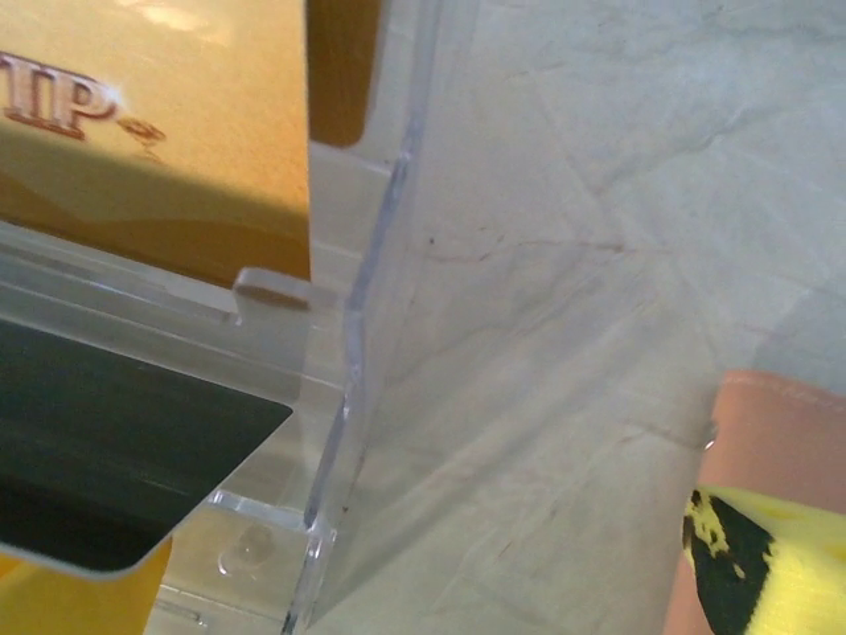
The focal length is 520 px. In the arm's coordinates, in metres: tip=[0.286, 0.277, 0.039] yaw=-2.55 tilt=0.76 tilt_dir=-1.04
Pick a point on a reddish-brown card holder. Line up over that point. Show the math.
Reddish-brown card holder: pixel (780, 423)
Where the gripper would land: (418, 507)
Gap right in the image ~ 0.078 m
Gap up in the image ~ 0.016 m
Image right, in the arm's axes = (cos(yaw), sin(yaw)) = (cos(-2.55), sin(-2.55)) = (-0.830, -0.558)
Image up, in the arm's axes = (-sin(yaw), cos(yaw)) = (0.558, -0.830)
Move = gap right * image right + gap up * image up = 0.078 * (-0.830, -0.558) + 0.016 * (0.558, -0.830) = (-0.056, -0.057) m
Goal = tip + move = (0.286, 0.277) + (-0.056, -0.057) = (0.230, 0.220) m
Distance to move = sqrt((-0.056)**2 + (-0.057)**2) = 0.080 m
Lined up already (within 0.02 m)? 0.080 >= 0.02, so no
